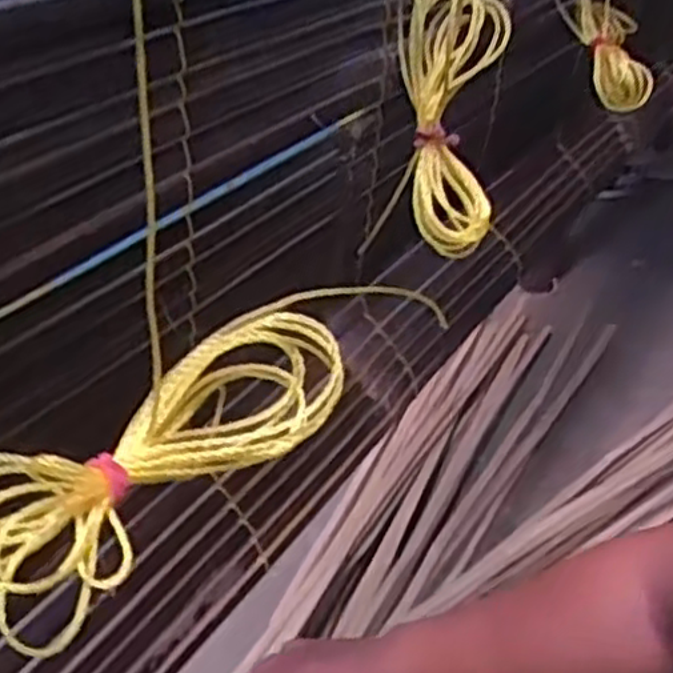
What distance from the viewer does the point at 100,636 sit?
36.7cm

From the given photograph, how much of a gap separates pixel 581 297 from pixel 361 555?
0.946 meters

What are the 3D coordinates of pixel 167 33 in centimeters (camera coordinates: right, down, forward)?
(-5.9, -10.5, 32.3)

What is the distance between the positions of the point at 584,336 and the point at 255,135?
128.1cm

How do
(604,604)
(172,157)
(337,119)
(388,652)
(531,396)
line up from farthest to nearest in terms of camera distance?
(531,396)
(388,652)
(604,604)
(337,119)
(172,157)

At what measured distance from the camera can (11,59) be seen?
10.19 inches

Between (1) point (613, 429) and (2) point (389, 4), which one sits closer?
(2) point (389, 4)

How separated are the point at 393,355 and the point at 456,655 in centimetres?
20.8

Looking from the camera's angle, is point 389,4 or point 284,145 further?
point 389,4

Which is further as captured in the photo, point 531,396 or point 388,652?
point 531,396

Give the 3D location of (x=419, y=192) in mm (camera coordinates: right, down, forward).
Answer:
(25, -44, 287)

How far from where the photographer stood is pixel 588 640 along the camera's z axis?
0.525m

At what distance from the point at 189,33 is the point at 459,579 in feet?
2.948

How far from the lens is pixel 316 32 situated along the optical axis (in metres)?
0.430

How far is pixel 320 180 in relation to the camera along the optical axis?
1.557ft

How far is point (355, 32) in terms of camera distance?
1.529 feet

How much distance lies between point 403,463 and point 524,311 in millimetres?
563

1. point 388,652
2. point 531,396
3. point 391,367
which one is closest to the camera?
point 391,367

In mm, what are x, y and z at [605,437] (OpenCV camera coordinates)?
(438, 166, 1498)

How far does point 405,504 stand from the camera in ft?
4.178

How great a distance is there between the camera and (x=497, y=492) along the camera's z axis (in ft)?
4.155

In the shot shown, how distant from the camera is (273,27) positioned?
1.276 feet

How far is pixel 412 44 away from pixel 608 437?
1.326 m
